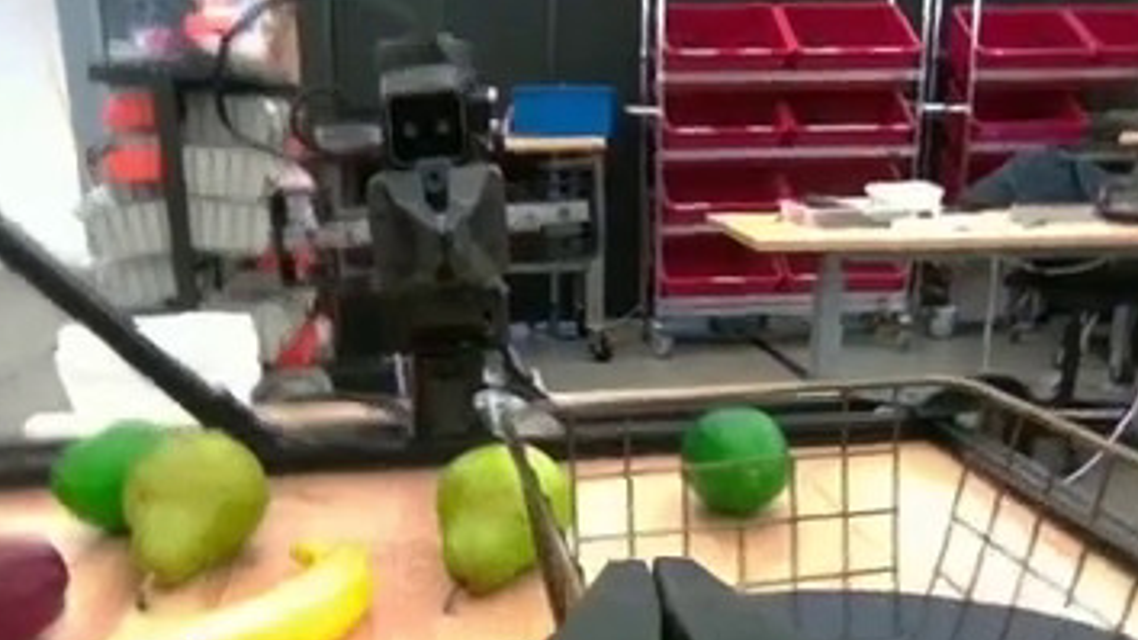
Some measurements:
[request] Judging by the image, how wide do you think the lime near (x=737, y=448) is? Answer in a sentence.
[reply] The width of the lime near (x=737, y=448) is 0.062 m.
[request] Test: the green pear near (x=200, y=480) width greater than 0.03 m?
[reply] yes
